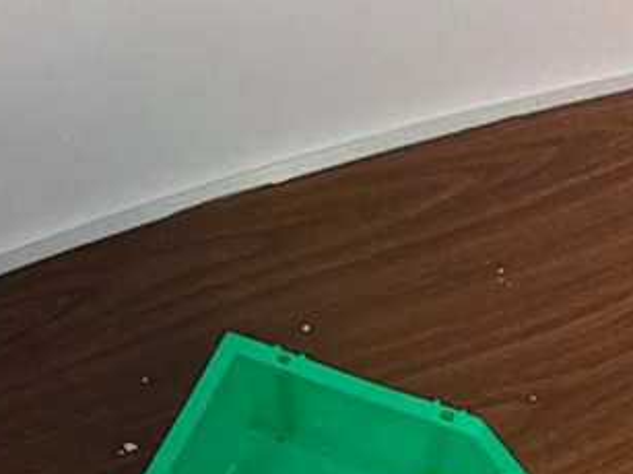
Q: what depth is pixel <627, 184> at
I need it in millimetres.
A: Around 533mm
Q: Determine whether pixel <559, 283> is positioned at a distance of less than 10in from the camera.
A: No
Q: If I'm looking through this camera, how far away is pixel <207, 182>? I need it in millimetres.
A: Around 554mm
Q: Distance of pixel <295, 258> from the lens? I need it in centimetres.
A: Around 49.5cm
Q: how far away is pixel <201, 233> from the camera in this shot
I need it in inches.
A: Around 20.3in
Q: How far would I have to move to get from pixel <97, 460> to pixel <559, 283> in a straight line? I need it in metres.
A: Around 0.335m
